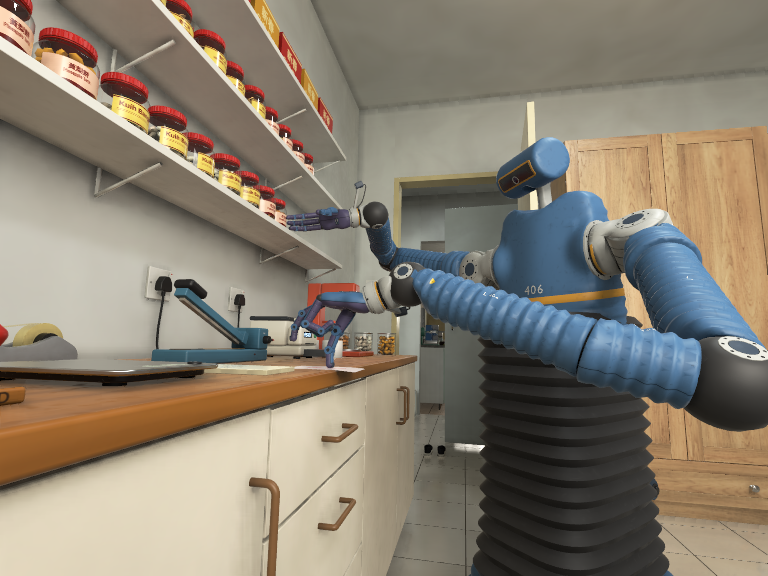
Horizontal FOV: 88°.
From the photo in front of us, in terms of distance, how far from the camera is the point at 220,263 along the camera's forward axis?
4.522 ft

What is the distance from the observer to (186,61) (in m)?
0.995

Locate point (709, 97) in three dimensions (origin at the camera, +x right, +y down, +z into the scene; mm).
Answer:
(2236, -1308, 2730)

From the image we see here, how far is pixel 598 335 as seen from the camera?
528mm

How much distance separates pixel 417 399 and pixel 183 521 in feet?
14.805

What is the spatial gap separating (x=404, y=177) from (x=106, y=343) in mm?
2490

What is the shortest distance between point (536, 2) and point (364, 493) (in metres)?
2.572

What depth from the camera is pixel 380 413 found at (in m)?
1.188

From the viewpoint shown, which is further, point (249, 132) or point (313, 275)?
point (313, 275)

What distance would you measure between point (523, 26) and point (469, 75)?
0.495 meters

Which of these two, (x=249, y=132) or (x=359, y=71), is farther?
(x=359, y=71)

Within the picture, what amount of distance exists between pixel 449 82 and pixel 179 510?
3.107 meters

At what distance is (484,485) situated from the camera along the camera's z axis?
105.6cm

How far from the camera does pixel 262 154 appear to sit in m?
1.479

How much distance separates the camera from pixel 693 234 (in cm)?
209.7

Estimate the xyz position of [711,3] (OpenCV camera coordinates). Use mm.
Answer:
(1795, -1559, 2178)

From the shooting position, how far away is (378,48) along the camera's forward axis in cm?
256.3

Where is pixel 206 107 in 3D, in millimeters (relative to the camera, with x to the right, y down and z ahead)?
(-531, -540, 1189)

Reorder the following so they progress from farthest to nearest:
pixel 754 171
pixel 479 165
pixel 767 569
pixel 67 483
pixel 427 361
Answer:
1. pixel 427 361
2. pixel 479 165
3. pixel 754 171
4. pixel 767 569
5. pixel 67 483

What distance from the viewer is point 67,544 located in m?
0.252

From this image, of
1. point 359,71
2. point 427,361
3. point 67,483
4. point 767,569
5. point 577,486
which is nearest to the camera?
point 67,483

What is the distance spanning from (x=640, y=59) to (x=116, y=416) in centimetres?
338.6

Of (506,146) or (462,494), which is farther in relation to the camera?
(506,146)
